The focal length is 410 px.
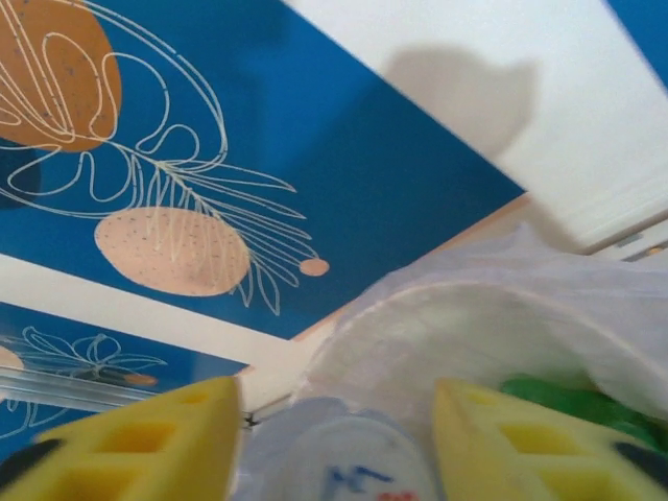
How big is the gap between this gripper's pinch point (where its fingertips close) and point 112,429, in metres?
0.046

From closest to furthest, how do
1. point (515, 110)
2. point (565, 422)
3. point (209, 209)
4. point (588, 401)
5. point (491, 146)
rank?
point (565, 422)
point (588, 401)
point (515, 110)
point (491, 146)
point (209, 209)

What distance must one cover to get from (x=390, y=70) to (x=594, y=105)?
0.537 feet

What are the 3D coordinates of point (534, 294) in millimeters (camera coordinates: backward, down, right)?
(-158, 17, 79)

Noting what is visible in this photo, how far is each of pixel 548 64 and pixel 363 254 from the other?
25.2cm

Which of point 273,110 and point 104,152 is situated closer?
point 273,110

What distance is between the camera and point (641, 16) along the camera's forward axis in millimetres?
263

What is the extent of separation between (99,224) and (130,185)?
7.7 cm

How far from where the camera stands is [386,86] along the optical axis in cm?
30.0

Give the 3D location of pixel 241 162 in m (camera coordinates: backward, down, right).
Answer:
(-0.357, -0.077, -0.079)

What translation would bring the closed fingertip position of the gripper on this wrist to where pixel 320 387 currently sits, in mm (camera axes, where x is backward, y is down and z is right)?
(-180, 58, -9)

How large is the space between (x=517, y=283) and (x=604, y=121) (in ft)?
0.801

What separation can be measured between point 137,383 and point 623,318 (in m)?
0.845

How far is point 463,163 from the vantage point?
1.178 ft

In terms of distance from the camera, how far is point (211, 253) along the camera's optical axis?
0.462m

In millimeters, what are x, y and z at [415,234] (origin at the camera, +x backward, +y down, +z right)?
(-437, -17, 89)

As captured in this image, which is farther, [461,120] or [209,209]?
[209,209]

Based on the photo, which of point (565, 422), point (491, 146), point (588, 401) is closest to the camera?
point (565, 422)

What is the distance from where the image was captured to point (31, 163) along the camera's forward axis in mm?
353

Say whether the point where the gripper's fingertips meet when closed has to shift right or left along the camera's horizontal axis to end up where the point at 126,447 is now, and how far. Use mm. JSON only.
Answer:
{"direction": "left", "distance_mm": 37}

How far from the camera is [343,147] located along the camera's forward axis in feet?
1.133

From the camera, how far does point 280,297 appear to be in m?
0.542

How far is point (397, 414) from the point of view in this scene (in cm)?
30.0

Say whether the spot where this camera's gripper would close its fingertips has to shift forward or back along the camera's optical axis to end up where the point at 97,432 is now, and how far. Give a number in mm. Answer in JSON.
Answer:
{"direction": "back", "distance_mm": 28}

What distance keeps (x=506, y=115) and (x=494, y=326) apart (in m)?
0.176

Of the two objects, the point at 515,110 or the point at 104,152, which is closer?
the point at 515,110

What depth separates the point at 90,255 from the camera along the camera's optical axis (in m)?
0.460
